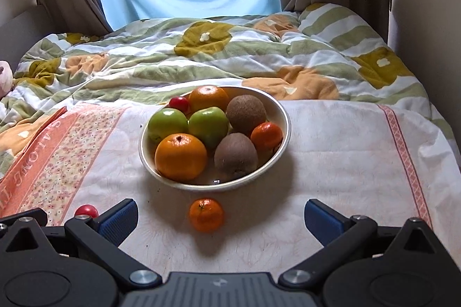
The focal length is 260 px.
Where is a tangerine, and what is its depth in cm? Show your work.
Pixel: (181, 155)
Edge pixels: (157, 145), (204, 168)
Apparent size = sqrt((204 - 157)^2 + (168 - 145)^2) = 52 px
Physical size ≈ 6.1 cm
Depth = focal length * physical size / apparent size = 260 * 6.1 / 52 = 30.5 cm
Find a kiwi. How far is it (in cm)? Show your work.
Pixel: (235, 158)
Edge pixels: (214, 164), (254, 147)
Apparent size = sqrt((254 - 214)^2 + (164 - 147)^2) = 43 px
Physical size ≈ 5.0 cm
Depth = focal length * physical size / apparent size = 260 * 5.0 / 43 = 30.2 cm
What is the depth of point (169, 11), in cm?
150.7
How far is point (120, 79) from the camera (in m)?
0.933
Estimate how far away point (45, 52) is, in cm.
117.6
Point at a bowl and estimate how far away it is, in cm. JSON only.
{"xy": [276, 113], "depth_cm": 35.7}
